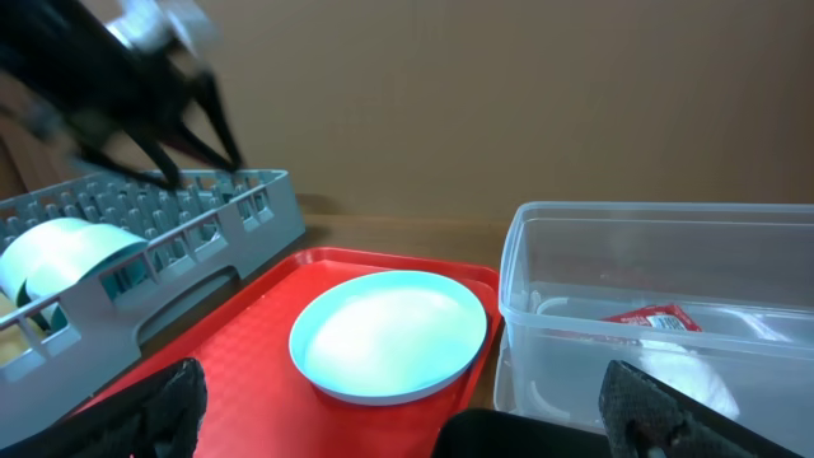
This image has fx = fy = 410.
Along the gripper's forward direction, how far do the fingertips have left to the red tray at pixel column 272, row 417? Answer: About 16.2 cm.
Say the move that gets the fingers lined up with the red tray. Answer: 10.5 cm left, 20.2 cm down.
